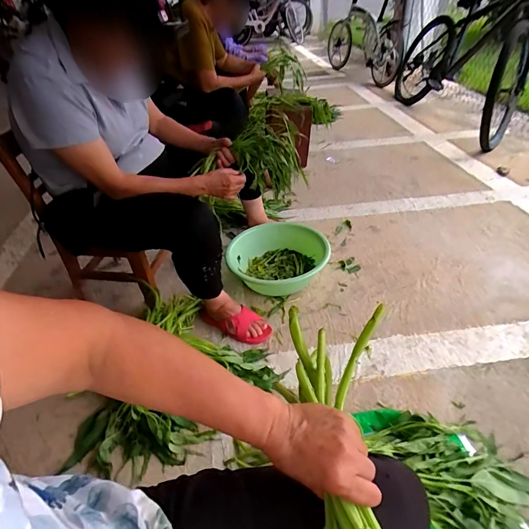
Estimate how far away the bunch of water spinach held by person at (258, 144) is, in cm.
100.0
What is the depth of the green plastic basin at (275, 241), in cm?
123.7
